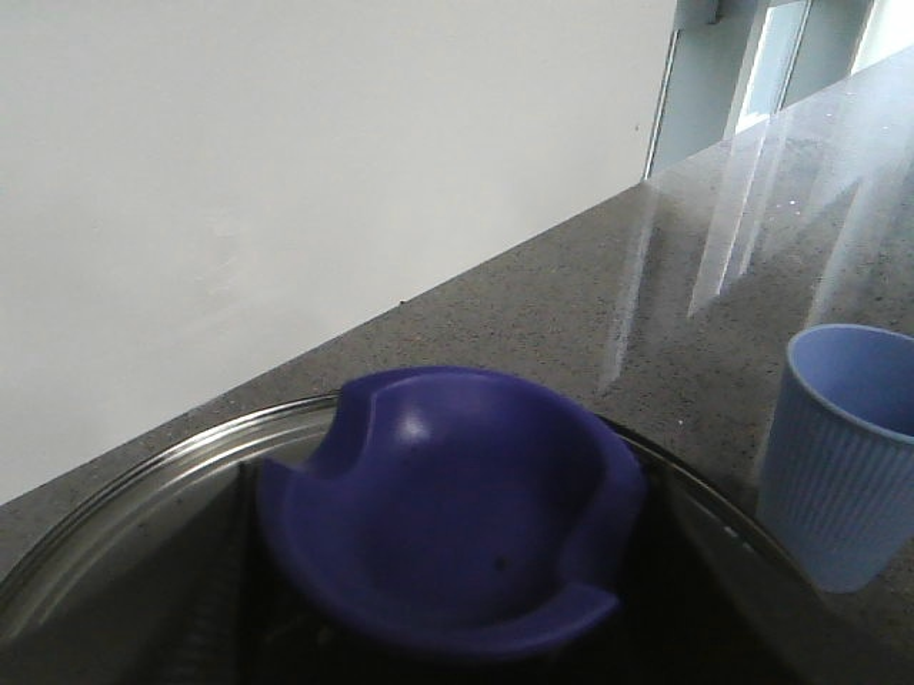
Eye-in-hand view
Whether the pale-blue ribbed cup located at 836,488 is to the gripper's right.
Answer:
yes
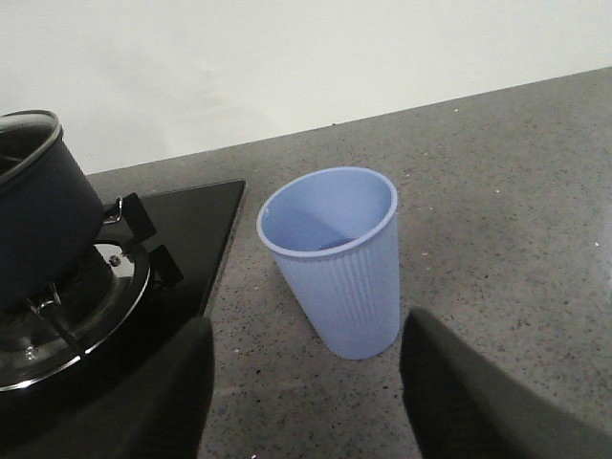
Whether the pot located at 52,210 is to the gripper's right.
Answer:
no
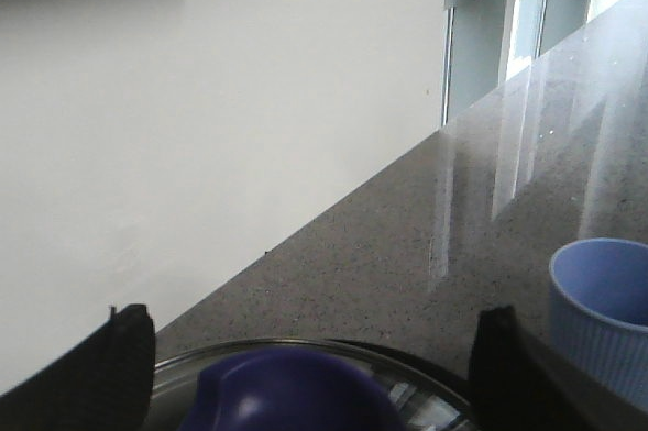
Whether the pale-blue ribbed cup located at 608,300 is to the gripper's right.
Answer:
yes
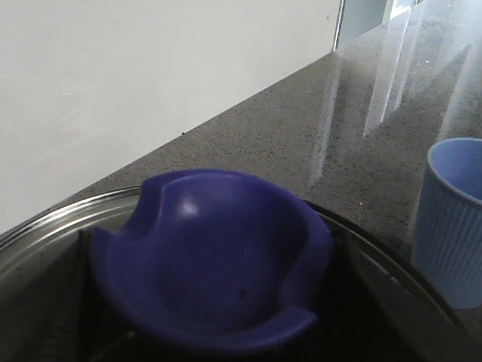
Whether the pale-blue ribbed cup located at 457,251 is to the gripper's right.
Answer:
yes
